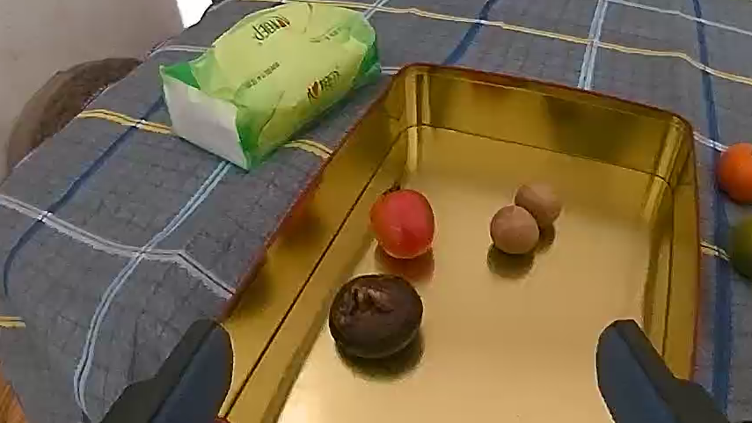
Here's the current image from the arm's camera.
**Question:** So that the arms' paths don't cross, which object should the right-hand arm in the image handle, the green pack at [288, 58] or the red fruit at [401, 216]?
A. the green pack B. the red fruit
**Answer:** B

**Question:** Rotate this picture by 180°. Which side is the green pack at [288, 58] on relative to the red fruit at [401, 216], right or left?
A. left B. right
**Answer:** B

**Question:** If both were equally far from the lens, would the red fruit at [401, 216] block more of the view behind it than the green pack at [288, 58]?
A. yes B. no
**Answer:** B

